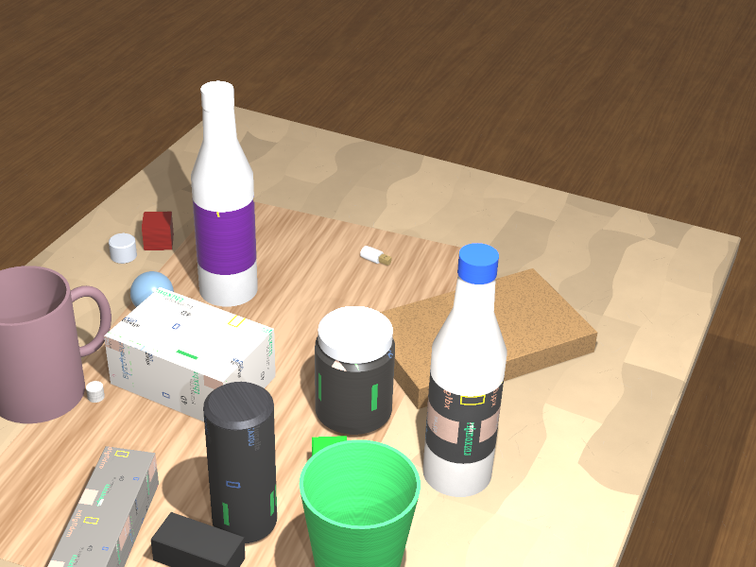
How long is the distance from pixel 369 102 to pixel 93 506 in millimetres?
2170

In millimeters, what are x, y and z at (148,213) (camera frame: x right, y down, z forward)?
(-248, -76, 1277)

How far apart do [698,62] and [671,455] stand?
156.5 centimetres

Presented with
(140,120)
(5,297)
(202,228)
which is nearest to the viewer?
(5,297)

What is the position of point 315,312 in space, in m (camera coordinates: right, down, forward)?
(-0.064, 0.029, 1.195)

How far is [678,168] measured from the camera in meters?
2.777

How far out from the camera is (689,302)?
122.7cm

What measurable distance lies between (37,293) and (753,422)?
142.5 centimetres

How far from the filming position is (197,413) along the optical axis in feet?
3.476

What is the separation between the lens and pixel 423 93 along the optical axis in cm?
304.3

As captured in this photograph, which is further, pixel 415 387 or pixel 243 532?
pixel 415 387

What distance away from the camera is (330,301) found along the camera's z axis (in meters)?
1.210

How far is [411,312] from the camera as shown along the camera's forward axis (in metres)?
1.157

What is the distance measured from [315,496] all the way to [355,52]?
8.051 ft

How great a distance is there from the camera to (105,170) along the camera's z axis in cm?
269.2

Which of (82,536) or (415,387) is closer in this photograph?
(82,536)

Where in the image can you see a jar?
(354, 369)

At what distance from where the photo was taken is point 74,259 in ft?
4.119
